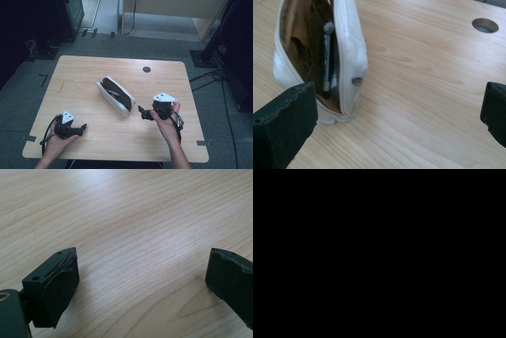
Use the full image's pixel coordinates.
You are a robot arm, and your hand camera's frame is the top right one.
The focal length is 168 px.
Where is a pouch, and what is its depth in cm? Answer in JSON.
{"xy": [348, 53], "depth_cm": 14.7}
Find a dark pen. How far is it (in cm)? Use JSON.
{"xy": [327, 56], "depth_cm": 22.4}
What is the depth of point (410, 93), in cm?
23.9
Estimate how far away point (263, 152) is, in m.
0.056
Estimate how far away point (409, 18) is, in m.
0.347
